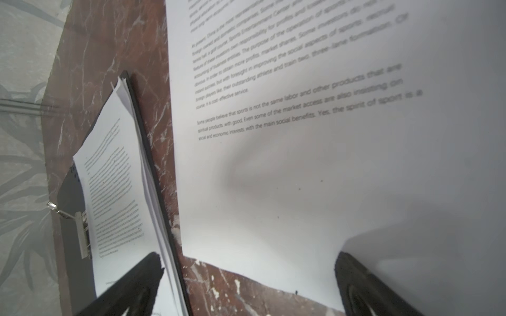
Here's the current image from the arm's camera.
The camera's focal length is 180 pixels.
wrist view, how much up or down to line the jaws with the sheet near (338, 103)?
Answer:
up: 7.0 centimeters
